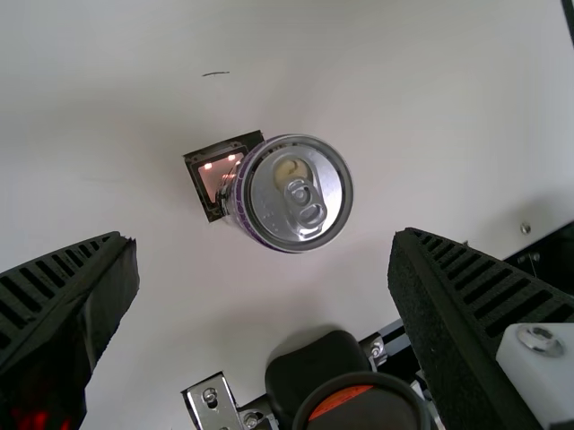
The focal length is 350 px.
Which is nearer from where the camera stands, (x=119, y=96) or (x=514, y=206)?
(x=119, y=96)

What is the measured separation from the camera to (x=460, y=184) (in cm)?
36.7

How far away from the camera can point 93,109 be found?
0.896 ft

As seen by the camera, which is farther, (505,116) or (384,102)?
(505,116)

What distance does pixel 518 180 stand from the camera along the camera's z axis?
1.271 ft

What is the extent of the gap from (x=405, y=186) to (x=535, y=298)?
28.2 cm

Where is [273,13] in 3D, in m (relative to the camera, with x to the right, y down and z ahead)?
(-0.012, -0.174, 0.309)

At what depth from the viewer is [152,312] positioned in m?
0.289

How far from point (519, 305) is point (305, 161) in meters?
0.104

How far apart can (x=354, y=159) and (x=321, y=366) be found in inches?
7.42

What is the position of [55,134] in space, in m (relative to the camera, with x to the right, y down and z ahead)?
(-0.178, -0.058, 0.267)

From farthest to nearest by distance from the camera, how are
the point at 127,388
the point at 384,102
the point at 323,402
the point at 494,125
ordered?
the point at 494,125
the point at 384,102
the point at 127,388
the point at 323,402

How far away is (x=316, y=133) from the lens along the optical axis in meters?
0.323

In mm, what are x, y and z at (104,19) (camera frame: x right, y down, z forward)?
(-144, -150, 273)

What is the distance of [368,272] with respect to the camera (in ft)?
1.121

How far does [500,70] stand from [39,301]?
0.448m

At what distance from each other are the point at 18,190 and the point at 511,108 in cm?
47.6

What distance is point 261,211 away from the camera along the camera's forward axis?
0.157m

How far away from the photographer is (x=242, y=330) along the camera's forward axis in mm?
310

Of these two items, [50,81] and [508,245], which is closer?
[50,81]

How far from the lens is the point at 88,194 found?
0.274 meters

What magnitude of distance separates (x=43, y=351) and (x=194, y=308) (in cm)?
24.0

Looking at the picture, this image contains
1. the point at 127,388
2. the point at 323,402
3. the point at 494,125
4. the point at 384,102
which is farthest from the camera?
the point at 494,125
